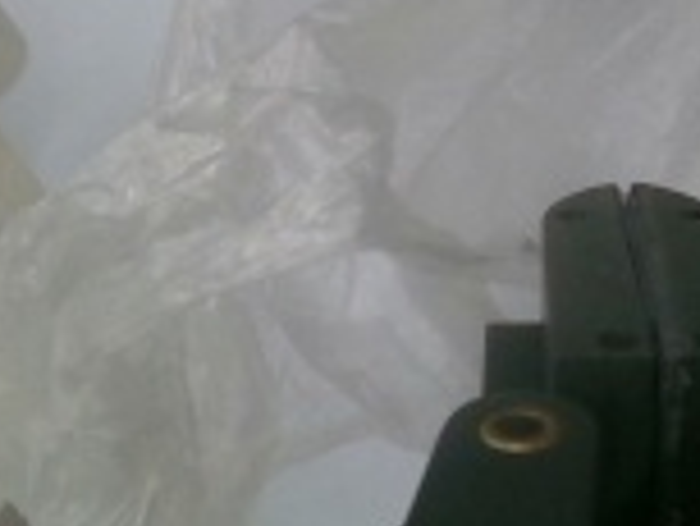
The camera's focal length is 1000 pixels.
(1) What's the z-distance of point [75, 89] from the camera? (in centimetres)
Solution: 24.7 centimetres
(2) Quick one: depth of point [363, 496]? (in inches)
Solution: 7.4 inches
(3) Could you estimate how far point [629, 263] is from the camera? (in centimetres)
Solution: 9.1 centimetres
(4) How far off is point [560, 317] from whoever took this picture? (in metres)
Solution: 0.084 metres
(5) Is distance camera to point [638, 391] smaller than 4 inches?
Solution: yep
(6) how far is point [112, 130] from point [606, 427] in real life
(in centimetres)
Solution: 18.2 centimetres
